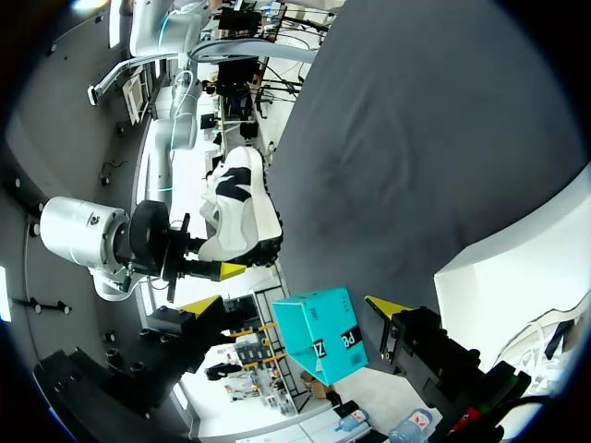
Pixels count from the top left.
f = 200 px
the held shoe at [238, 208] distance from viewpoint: 271 mm
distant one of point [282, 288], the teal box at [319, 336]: Point [282, 288]
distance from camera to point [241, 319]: 2298 mm
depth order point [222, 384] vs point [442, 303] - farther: Point [222, 384]
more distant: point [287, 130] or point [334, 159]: Point [287, 130]
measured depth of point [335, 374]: 446 mm
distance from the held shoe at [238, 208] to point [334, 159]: 351 mm
